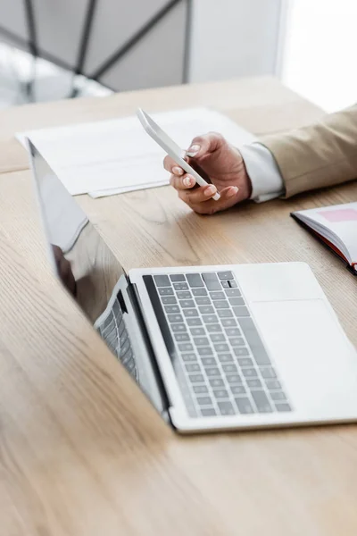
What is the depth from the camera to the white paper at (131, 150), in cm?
174.2
